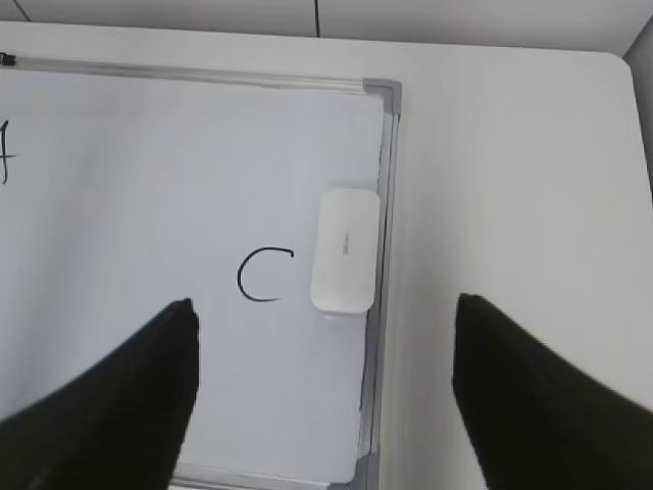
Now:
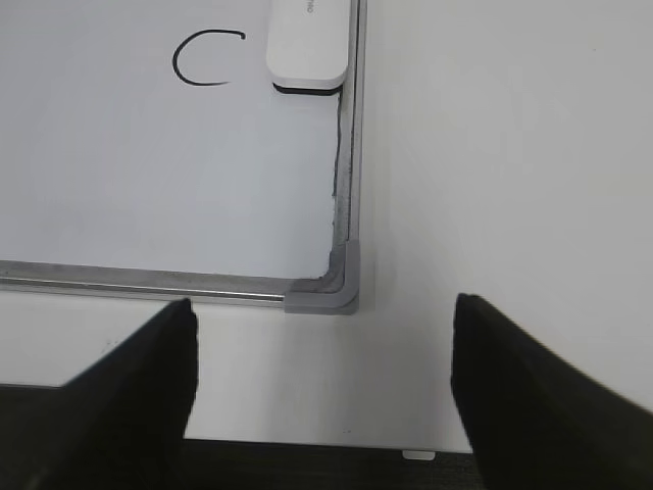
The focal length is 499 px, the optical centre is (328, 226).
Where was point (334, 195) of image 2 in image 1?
[360, 410]
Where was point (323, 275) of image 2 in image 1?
[351, 480]
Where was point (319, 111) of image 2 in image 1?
[351, 328]
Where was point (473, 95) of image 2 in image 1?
hidden
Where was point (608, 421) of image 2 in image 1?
on the gripper
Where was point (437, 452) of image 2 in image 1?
out of view
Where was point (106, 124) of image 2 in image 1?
hidden
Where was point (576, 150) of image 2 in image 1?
hidden
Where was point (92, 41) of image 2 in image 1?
[176, 257]
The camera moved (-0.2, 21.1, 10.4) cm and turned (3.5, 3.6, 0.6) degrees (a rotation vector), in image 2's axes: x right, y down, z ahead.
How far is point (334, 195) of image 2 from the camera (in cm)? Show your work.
Match in image 1: (360, 410)
Lens distortion: small
Corrected for the turn = (360, 410) rotated by (-3.5, -3.6, -0.6) degrees = (331, 445)
Disparity in y = 445 - 195 = 250 px
Pixels from centre = 445 - 226 = 219 px
Depth = (focal length · move down - pixels from centre · move ahead) / disparity = (499 · 21.1 - 219 · 10.4) / 250 = (10528.9 - 2277.6) / 250 = 8251.3 / 250 = 33.0 cm
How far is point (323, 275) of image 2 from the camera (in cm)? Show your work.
Match in image 1: (351, 480)
Lens distortion: small
Corrected for the turn = (351, 480) rotated by (-3.5, -3.6, -0.6) degrees = (323, 519)
Disparity in y = 519 - 275 = 244 px
Pixels from centre = 519 - 226 = 293 px
Depth = (focal length · move down - pixels from centre · move ahead) / disparity = (499 · 21.1 - 293 · 10.4) / 244 = (10528.9 - 3047.2) / 244 = 7481.7 / 244 = 30.7 cm
